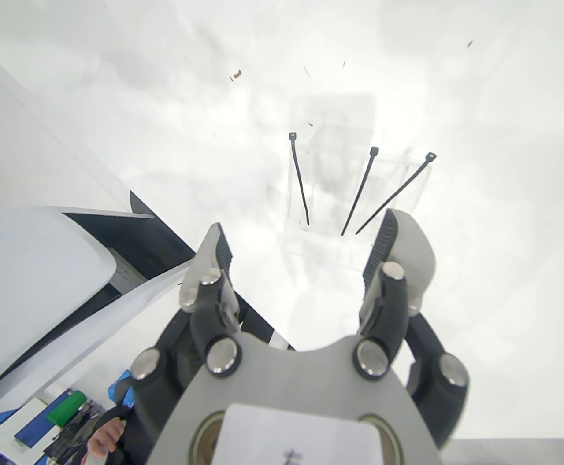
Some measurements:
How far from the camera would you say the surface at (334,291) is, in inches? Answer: It's 9.1in away.
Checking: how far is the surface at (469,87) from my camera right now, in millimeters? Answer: About 131mm.
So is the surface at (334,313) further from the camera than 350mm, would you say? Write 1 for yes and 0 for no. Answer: 0
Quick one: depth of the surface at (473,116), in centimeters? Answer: Close to 13.7cm.
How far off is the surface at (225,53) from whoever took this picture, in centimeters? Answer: The depth is 16.4cm.
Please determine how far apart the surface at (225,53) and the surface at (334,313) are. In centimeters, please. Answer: 29.1cm or so.
